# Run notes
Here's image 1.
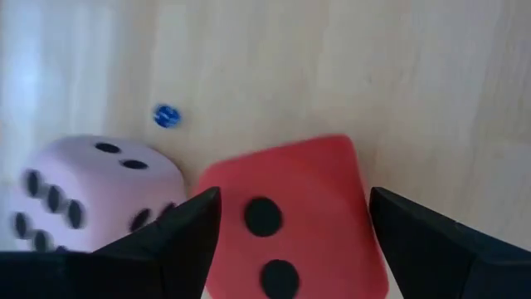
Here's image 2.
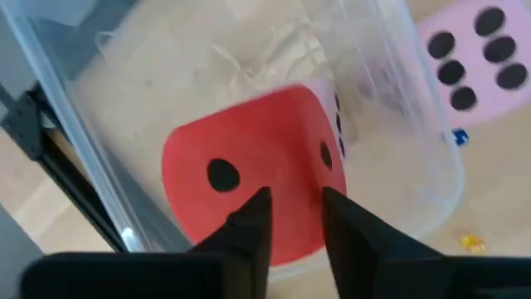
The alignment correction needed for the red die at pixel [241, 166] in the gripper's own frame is 21 millimetres left and 11 millimetres up.
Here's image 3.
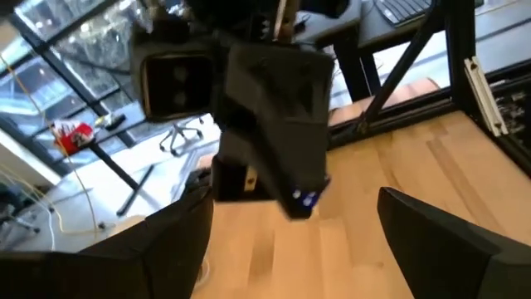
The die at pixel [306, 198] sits 32 millimetres from the gripper's fingertips.
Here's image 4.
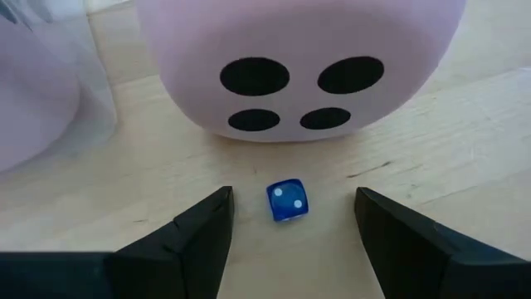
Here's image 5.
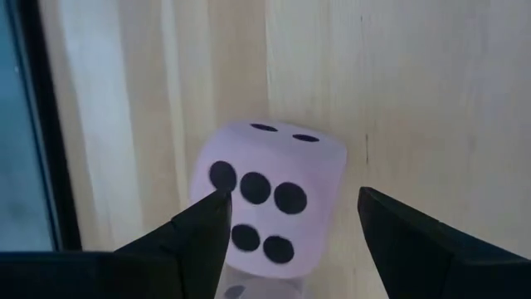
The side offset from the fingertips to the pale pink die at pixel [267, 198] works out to 10 millimetres left.
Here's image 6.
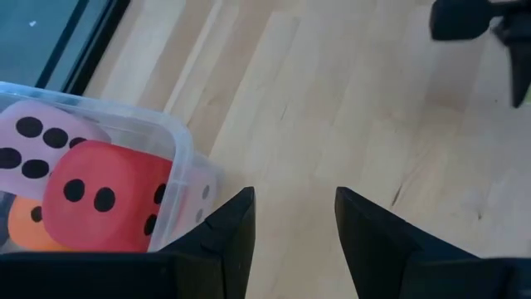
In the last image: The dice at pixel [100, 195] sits 194 millimetres from the camera.
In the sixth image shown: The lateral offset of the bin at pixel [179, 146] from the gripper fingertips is 78 millimetres left.
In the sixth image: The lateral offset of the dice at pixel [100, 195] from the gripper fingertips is 132 millimetres left.
